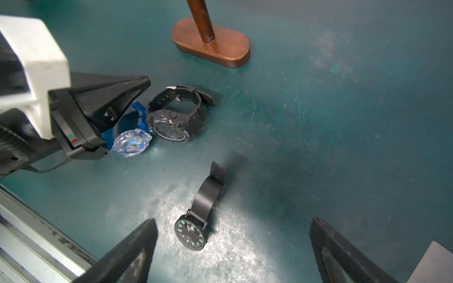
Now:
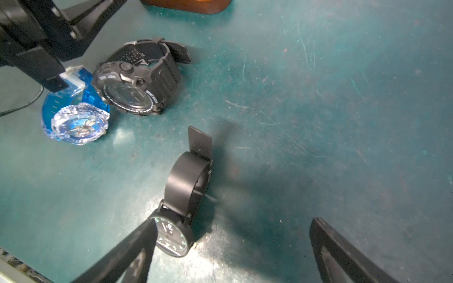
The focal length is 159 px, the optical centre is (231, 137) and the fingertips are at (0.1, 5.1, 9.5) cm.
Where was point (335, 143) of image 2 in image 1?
[314, 181]
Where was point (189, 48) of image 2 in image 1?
[213, 95]
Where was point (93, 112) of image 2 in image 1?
[143, 136]
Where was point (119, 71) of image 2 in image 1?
[168, 118]
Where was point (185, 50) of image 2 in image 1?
[211, 100]
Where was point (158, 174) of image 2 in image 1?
[182, 187]
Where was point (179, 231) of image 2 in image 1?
[199, 232]
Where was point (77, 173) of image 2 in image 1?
[120, 178]
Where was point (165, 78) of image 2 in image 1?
[196, 120]
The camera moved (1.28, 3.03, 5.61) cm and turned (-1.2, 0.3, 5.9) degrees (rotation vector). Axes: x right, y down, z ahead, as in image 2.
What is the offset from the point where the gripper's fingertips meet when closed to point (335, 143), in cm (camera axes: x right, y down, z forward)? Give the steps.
Same point in image 1: (314, 181)
Lens distortion: small, but non-square pixels can throw off triangulation
Depth ≈ 13.9 cm
Right of the camera = (x − centre x) × depth / focal length = (335 − 231) × 13.9 / 159 = 9.1 cm
Down from the camera = (y − centre y) × depth / focal length = (143 − 137) × 13.9 / 159 = 0.5 cm
From the fingertips = (right, down, depth) − fingertips = (9.1, 0.5, 13.9) − (0.1, 5.1, 9.5) = (9.0, -4.6, 4.4) cm
Is that point where the fingertips would close? no
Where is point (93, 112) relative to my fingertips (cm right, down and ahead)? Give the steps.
Same point in image 1: (143, 136)
Lens distortion: small
With the camera's turn undone = (143, 136) rotated by (1.2, -0.3, -5.9) degrees = (142, 142)
Parallax in x = 142 − 93 = 49 px
Pixels from centre = 142 − 231 = -89 px
Depth = (focal length × move right − pixels from centre × move ahead) / parallax = (159 × 1.28 − (-89) × 5.61) / 49 = (203.52 − (-499.29)) / 49 = 702.81 / 49 = 14.3 cm
Right of the camera ≈ -12.5 cm
Down from the camera ≈ -2.1 cm
From the fingertips = (right, down, depth) − fingertips = (-12.5, -2.1, 14.3) − (0.1, 5.1, 9.5) = (-12.6, -7.2, 4.8) cm
Is that point where the fingertips would close? no
